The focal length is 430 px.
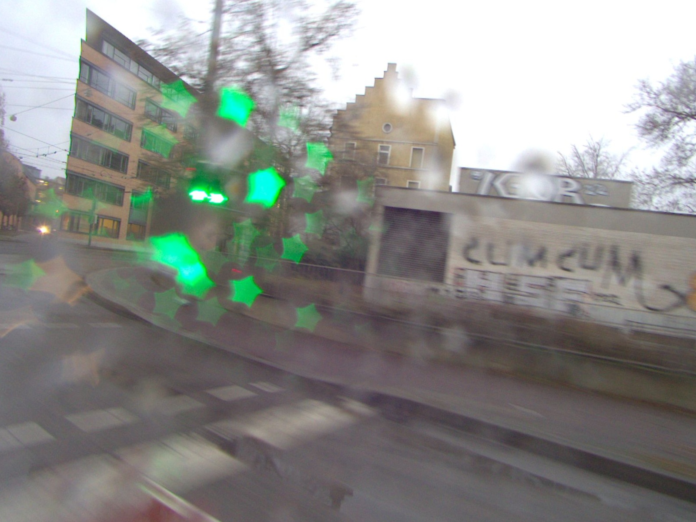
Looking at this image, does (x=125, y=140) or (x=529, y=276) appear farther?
(x=125, y=140)

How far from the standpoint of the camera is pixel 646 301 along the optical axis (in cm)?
1637

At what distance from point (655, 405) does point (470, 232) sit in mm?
12330

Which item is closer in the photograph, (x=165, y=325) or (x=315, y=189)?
(x=165, y=325)

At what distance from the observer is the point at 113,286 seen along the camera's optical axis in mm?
12485

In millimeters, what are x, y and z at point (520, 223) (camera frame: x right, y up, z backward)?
(7142, 1495, -17561)

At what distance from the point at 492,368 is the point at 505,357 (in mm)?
275

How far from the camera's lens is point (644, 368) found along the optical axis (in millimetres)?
6352

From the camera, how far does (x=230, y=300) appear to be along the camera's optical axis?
10496 mm

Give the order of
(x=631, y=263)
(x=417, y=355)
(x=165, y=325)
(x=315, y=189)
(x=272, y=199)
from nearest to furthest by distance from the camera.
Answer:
(x=417, y=355) → (x=165, y=325) → (x=272, y=199) → (x=315, y=189) → (x=631, y=263)

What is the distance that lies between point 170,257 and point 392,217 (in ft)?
31.0

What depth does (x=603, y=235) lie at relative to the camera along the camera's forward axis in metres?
16.9

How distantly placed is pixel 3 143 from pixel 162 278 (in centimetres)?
4483

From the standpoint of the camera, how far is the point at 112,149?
155 feet

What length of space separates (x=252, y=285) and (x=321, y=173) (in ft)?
11.7

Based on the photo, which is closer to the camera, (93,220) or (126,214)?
(93,220)

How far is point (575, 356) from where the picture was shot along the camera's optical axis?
21.9 ft

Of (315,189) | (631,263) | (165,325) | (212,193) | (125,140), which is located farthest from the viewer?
(125,140)

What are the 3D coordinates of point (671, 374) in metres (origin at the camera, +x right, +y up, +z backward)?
(4.79, -1.61, -6.18)

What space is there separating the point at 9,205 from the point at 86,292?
43.8 metres

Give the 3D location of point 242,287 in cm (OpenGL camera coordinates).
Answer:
(-245, -61, -1010)

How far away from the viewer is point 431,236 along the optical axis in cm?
2294

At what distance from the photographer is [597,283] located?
16.8 meters
